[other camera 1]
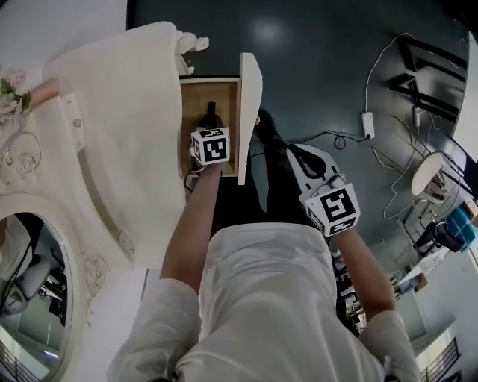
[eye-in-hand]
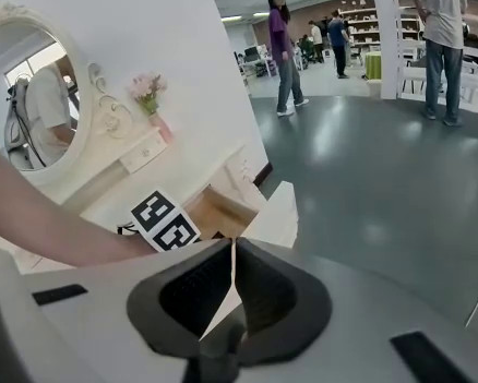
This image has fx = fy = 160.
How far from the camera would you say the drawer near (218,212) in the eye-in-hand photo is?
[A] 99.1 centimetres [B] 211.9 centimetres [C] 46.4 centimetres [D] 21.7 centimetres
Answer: C
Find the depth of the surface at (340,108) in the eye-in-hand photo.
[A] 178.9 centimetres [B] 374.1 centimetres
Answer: A
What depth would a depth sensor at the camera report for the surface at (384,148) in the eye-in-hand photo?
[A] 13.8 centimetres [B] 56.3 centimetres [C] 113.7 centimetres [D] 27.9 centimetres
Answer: C
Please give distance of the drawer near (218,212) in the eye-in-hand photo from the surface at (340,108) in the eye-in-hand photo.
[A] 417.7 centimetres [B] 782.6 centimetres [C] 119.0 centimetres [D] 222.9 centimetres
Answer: D
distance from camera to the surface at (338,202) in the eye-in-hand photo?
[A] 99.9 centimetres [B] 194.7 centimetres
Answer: A
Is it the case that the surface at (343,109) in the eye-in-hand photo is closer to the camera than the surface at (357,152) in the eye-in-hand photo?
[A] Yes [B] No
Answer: B
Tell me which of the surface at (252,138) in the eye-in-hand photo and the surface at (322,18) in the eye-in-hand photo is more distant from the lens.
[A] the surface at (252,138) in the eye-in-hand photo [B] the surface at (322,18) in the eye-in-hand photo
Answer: B
